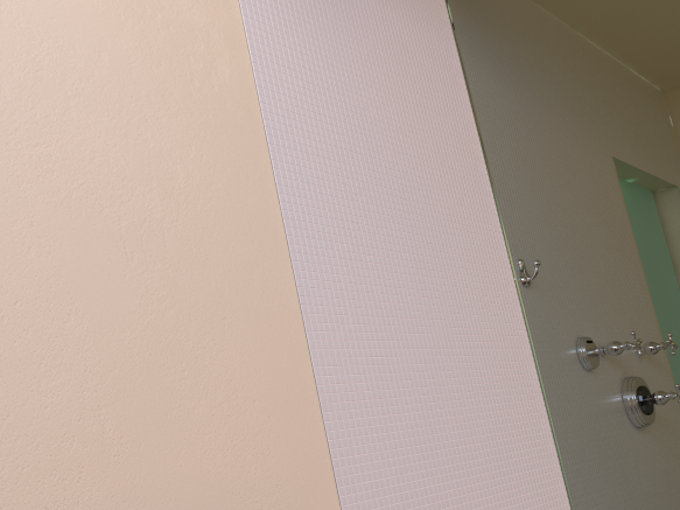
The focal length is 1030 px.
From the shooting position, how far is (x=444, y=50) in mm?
3042

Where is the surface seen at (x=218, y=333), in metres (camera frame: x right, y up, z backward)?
(-0.21, -0.14, -1.80)

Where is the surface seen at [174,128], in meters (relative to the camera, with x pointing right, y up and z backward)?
(-0.30, 0.23, -1.88)

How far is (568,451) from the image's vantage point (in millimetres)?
2808

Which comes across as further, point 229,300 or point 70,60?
point 229,300

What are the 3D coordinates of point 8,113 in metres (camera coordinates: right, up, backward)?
(-0.50, 0.21, -1.56)

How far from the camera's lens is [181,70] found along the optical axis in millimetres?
1953

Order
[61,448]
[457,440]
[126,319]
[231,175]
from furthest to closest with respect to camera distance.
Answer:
[457,440], [231,175], [126,319], [61,448]

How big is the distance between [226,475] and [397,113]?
1230 millimetres

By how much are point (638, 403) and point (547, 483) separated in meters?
0.32

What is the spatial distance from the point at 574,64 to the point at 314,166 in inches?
40.9

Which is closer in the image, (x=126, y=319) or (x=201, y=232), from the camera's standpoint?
(x=126, y=319)

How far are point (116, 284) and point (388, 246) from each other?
896mm

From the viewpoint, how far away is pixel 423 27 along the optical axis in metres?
2.97

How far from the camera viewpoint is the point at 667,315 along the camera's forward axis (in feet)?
8.81

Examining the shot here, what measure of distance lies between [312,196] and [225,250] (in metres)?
0.35

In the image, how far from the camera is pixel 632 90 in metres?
2.80

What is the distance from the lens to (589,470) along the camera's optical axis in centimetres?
277

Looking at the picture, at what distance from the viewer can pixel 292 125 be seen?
2.21m

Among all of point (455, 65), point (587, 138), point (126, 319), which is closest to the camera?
point (126, 319)

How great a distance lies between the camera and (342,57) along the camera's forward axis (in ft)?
8.19

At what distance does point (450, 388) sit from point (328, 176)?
1.93ft

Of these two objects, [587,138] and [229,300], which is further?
[587,138]
